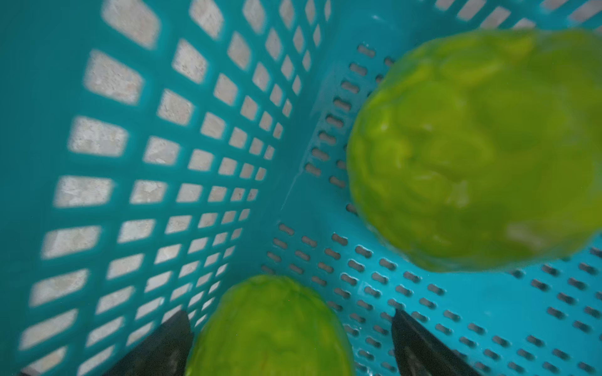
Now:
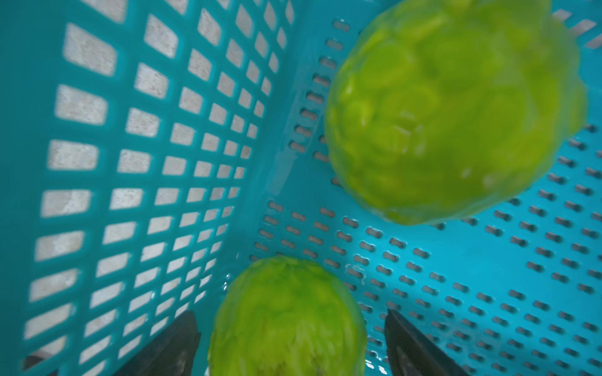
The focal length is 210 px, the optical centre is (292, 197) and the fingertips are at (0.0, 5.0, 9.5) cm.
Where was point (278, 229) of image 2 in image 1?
[287, 253]
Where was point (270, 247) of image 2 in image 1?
[277, 271]
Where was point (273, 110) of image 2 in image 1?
[291, 131]
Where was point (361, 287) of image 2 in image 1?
[369, 319]
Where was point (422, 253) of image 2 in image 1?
[437, 289]
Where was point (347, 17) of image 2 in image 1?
[373, 43]
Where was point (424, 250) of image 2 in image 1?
[439, 287]
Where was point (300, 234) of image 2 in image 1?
[310, 260]
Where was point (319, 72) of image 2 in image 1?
[340, 96]
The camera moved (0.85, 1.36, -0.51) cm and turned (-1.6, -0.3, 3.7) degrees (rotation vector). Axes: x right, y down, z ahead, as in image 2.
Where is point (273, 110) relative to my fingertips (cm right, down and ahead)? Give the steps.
Same point in image 1: (291, 131)
Lens distortion: small, but non-square pixels can throw off triangulation
Depth by eye ≈ 12.0 cm
Right of the camera ≈ -1.1 cm
Down from the camera ≈ -4.7 cm
From the fingertips = (right, down, depth) - fingertips = (-1.1, -4.7, 12.0) - (0.0, 5.0, 9.5) = (-1.1, -9.7, 2.5) cm
Between the fingers? no
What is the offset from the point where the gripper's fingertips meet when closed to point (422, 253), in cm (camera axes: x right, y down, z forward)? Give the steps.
Same point in image 1: (437, 289)
Lens distortion: small, but non-square pixels can throw off triangulation
Depth by eye ≈ 12.4 cm
Right of the camera ≈ 7.7 cm
Down from the camera ≈ 3.1 cm
From the fingertips = (right, down, depth) - fingertips = (7.7, 3.1, 12.4) - (0.0, 5.0, 9.5) = (7.7, -1.9, 2.9) cm
Between the fingers? no
